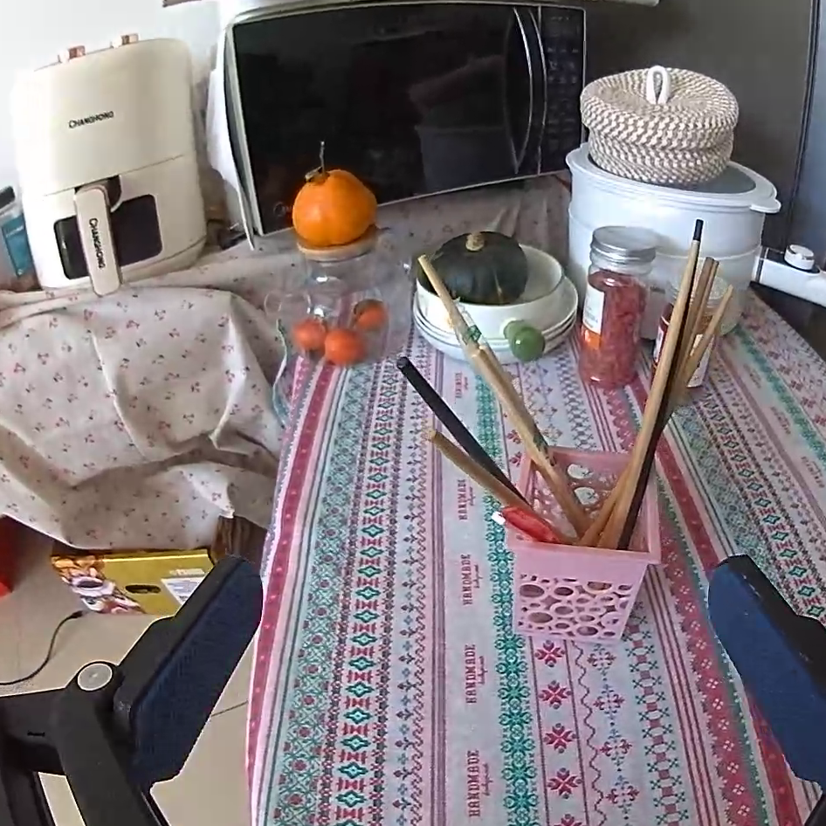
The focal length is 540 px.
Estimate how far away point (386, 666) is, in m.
0.30
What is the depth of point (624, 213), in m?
0.48
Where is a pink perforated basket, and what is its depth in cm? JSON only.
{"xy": [570, 591], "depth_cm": 27.9}
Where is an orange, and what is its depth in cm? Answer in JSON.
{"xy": [341, 343], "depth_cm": 52.7}
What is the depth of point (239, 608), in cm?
9.4
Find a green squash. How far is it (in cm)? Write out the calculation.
Location: (483, 268)
Edge pixels: (435, 268), (528, 268)
Span in pixels = 528 - 435 = 93 px
Physical span ≈ 9.3 cm
Distance = focal length · physical span / span in pixels = 540 · 9.3 / 93 = 54.0 cm
